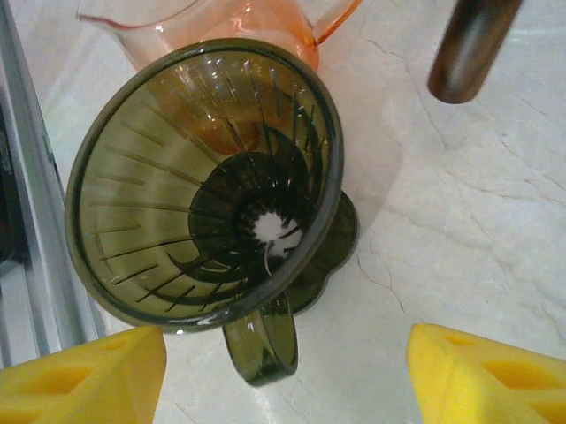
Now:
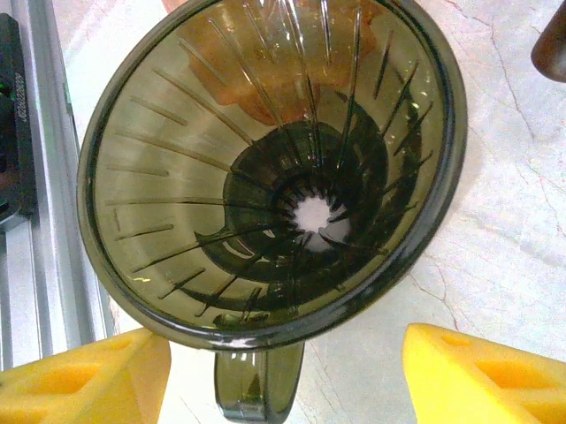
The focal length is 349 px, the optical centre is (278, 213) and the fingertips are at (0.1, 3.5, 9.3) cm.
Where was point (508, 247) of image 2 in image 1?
[436, 237]
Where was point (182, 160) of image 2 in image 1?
[153, 194]
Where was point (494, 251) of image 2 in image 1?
[425, 241]
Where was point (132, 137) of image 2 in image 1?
[108, 178]
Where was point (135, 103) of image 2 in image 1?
[109, 151]
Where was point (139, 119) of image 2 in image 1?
[113, 163]
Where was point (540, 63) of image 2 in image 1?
[435, 90]
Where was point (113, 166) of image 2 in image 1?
[94, 202]
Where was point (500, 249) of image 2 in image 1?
[430, 239]
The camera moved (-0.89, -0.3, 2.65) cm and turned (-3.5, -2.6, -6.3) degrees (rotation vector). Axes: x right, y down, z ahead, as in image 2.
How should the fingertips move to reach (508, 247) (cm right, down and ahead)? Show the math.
Match in image 1: (436, 237)
Lens distortion: small
With the camera's turn undone = (436, 237) rotated by (3.5, 2.6, 6.3) degrees = (452, 234)
Shift in x = 452 - 508 = -56 px
Pixels from centre = 452 - 278 = 174 px
Depth = (focal length × move right - pixels from centre × move ahead) / shift = (349 × (-0.89) - 174 × 2.65) / (-56) = (-310.61 - 461.1) / (-56) = -771.71 / (-56) = 13.8 cm
Right of the camera = (x - centre x) × depth / focal length = (508 - 278) × 13.8 / 349 = 9.1 cm
Down from the camera = (y - centre y) × depth / focal length = (247 - 213) × 13.8 / 349 = 1.3 cm
Offset = (right, down, depth) - fingertips = (9.1, 1.3, 13.8) - (0.1, 3.5, 9.3) = (9.0, -2.2, 4.5) cm
Between the fingers? no
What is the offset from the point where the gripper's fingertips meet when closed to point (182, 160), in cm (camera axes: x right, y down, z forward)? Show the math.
Match in image 1: (153, 194)
Lens distortion: small
With the camera's turn undone = (153, 194) rotated by (3.5, 2.6, 6.3) degrees = (174, 160)
Shift in x = 174 - 182 = -8 px, too small to triangulate
Depth by eye ≈ 12.3 cm
Right of the camera = (x - centre x) × depth / focal length = (182 - 278) × 12.3 / 349 = -3.4 cm
Down from the camera = (y - centre y) × depth / focal length = (160 - 213) × 12.3 / 349 = -1.9 cm
Offset = (right, down, depth) - fingertips = (-3.4, -1.9, 12.3) - (0.1, 3.5, 9.3) = (-3.5, -5.4, 3.0) cm
Between the fingers? no
